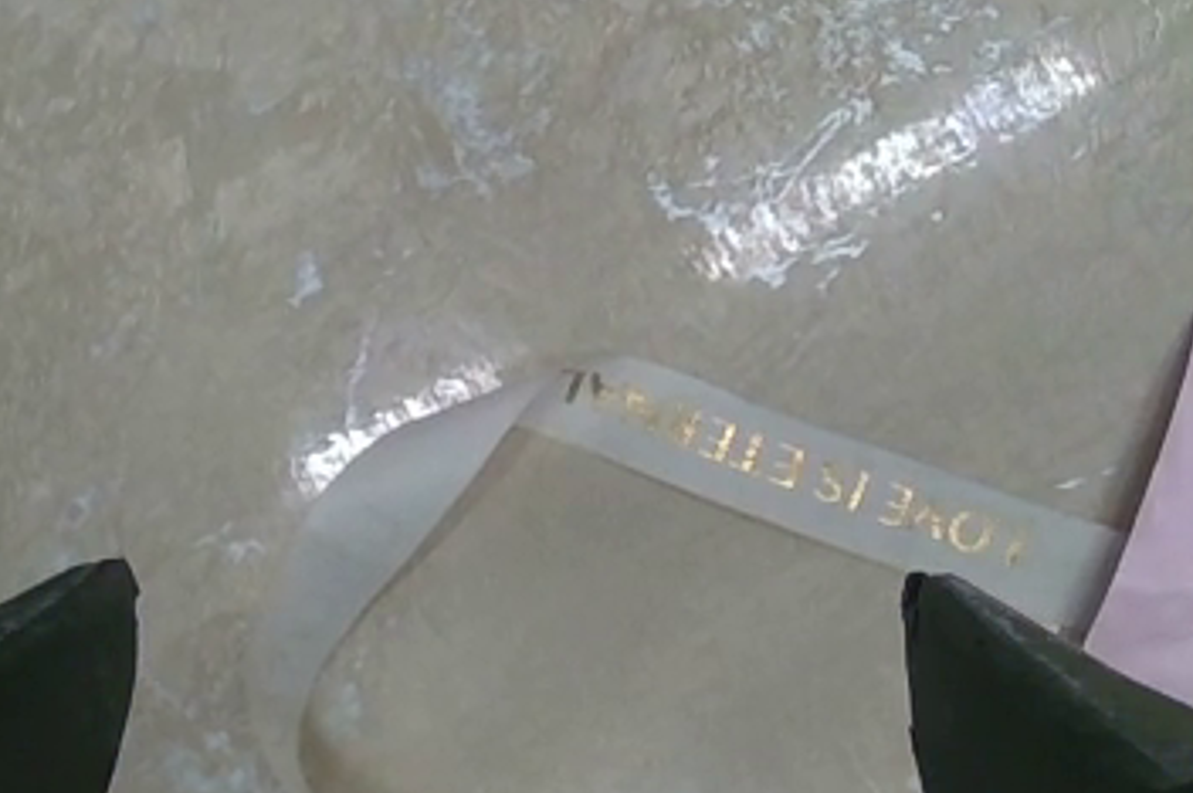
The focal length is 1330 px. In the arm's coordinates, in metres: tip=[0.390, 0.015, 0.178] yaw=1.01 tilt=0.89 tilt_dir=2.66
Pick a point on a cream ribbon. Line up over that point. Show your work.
Cream ribbon: at (832, 489)
Going straight down, the gripper lands at: (611, 514)
Offset right in the image: about 0.051 m
Offset up in the image: about 0.006 m
Image right, in the arm's axes = (cos(yaw), sin(yaw)) = (cos(1.01), sin(1.01)) = (0.532, 0.847)
Image up, in the arm's axes = (-sin(yaw), cos(yaw)) = (-0.847, 0.532)
Move = offset right * image right + offset up * image up = 0.051 * (0.532, 0.847) + 0.006 * (-0.847, 0.532) = (0.022, 0.046) m
New position = tip + move = (0.390, 0.015) + (0.022, 0.046) = (0.412, 0.061) m
Distance to move = sqrt(0.022^2 + 0.046^2) = 0.051 m
Lined up already (within 0.02 m)? 0.051 >= 0.02, so no
